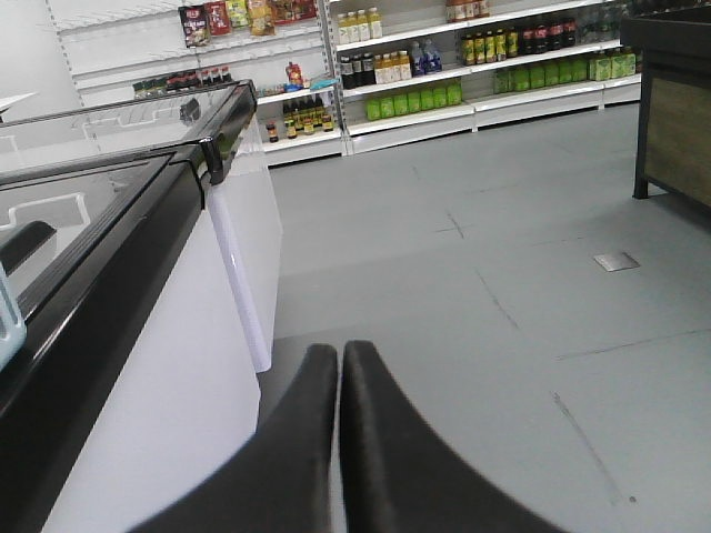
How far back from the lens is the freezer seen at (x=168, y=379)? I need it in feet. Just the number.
2.0
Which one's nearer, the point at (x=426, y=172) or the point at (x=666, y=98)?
point at (x=666, y=98)
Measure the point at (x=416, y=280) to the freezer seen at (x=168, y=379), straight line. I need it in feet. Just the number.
5.1
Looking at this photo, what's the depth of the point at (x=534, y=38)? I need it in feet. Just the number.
12.5
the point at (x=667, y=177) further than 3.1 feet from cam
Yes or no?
Yes.
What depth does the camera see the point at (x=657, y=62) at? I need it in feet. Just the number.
7.0
